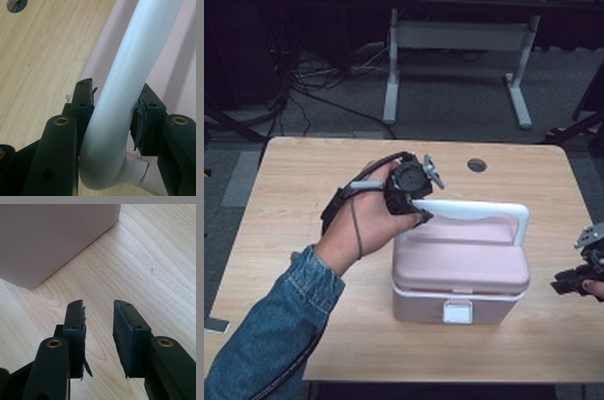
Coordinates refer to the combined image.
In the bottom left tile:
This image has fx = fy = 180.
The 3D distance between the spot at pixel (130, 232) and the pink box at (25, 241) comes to 126 millimetres.
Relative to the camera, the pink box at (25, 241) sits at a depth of 123 millimetres.
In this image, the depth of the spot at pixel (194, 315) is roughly 187 millimetres.
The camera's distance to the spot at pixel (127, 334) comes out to 82 millimetres.
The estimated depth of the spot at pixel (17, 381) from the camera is 60 millimetres.
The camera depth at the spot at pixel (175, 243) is 200 millimetres.
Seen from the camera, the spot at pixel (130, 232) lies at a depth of 205 millimetres.
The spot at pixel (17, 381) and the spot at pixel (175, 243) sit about 201 millimetres from each other.
